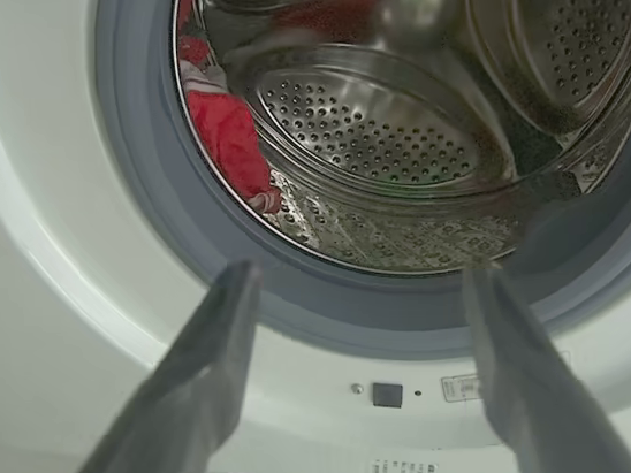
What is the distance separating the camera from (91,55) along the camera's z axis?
32.8 centimetres

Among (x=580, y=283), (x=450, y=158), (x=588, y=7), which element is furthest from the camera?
(x=450, y=158)

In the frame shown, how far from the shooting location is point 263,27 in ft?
2.231

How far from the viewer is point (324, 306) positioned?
404mm

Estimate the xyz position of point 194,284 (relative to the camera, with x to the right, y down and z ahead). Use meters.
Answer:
(-0.083, 0.033, 0.400)

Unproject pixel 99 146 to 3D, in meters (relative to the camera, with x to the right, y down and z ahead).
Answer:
(-0.130, -0.054, 0.358)

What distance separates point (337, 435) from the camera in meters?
0.431

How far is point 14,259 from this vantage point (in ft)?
1.283

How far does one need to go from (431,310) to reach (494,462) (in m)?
0.126

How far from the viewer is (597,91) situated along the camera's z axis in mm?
619

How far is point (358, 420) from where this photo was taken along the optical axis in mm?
434

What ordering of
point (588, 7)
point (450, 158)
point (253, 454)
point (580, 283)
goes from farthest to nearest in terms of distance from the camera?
point (450, 158), point (588, 7), point (253, 454), point (580, 283)

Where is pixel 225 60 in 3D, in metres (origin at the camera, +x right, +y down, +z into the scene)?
(-0.109, -0.214, 0.707)

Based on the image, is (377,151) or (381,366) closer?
(381,366)

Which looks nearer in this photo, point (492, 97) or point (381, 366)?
point (381, 366)

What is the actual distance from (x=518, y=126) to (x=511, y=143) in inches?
1.00

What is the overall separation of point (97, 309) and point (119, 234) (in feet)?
0.201

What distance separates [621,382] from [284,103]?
0.516 m

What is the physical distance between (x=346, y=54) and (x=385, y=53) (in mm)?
46

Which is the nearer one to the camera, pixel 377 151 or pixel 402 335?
pixel 402 335

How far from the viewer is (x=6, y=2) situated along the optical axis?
32.0 cm

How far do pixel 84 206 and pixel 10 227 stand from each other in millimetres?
46

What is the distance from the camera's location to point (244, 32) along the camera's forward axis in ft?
2.259
